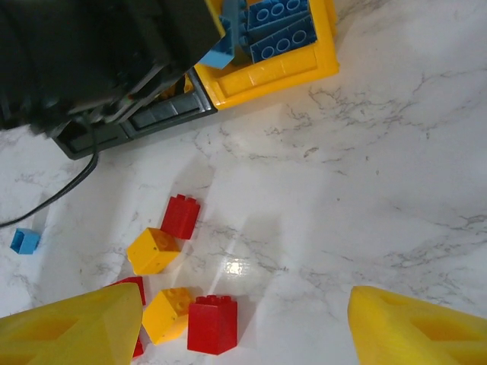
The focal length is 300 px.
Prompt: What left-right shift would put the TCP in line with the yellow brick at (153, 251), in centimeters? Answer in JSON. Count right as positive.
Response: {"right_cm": -9.2}

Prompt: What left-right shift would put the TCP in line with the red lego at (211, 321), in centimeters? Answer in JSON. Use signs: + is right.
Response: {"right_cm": -2.8}

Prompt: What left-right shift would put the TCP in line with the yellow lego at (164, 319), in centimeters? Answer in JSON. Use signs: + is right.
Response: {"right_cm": -7.4}

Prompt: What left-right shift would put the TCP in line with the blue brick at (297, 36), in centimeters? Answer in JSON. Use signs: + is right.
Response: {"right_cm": 4.6}

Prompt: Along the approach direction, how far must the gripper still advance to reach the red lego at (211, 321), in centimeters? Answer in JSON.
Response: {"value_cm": 10.8}

